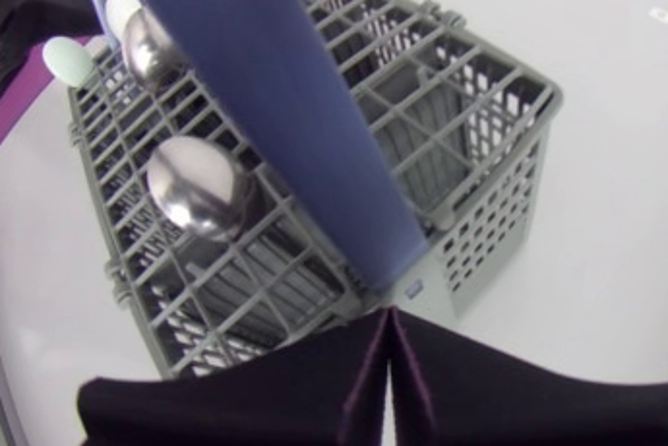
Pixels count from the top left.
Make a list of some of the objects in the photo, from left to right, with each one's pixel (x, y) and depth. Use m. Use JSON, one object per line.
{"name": "metal spoon", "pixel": [151, 57], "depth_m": 0.149}
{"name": "metal spoon", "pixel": [200, 187], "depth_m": 0.099}

